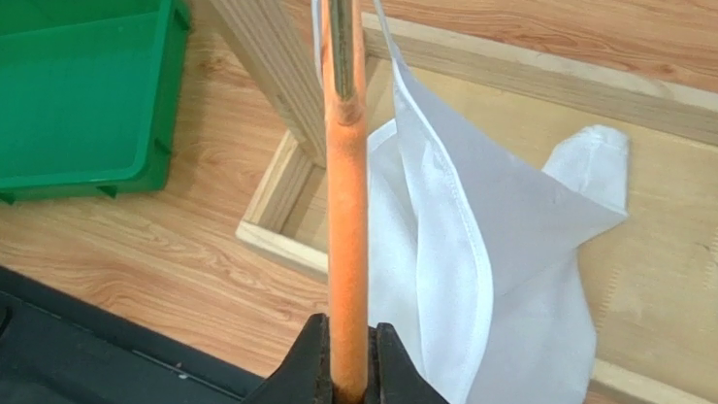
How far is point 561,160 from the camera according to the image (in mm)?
525

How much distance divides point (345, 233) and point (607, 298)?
437 millimetres

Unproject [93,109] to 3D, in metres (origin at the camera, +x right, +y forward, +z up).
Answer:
(-0.289, 0.687, 0.100)

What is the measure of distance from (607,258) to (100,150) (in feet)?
1.67

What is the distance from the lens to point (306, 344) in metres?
0.12

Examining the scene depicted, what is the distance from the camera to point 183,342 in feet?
1.84

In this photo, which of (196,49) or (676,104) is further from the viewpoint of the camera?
(196,49)

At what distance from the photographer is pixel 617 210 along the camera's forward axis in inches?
19.49

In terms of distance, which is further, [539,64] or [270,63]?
[539,64]

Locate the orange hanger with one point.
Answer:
(344,151)

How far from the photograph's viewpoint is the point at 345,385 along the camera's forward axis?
0.10m

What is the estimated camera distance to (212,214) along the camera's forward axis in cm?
60.3

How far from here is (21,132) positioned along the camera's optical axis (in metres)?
0.70

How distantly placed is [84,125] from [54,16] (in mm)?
147

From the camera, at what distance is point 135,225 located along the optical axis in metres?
0.62

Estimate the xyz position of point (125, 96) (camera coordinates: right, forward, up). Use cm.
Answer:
(-25.1, 68.2, 11.2)

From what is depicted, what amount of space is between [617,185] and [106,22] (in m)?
0.58

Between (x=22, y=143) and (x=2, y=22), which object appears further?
(x=2, y=22)
